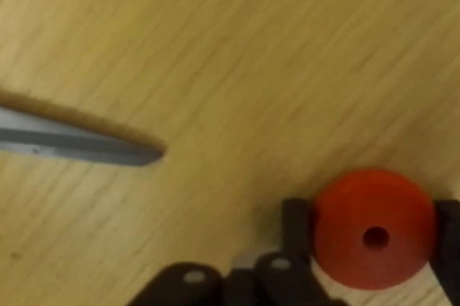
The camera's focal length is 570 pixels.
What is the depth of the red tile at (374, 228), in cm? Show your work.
True size: about 3.6 cm
Opposite edges: (374, 168), (374, 290)
Size in the image = 290 - 168 = 122 px
Distance = focal length * true size / size in the image = 570 * 3.6 / 122 = 16.8 cm
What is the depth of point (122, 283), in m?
0.176
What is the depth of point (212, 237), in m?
0.171
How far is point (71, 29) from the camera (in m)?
0.147
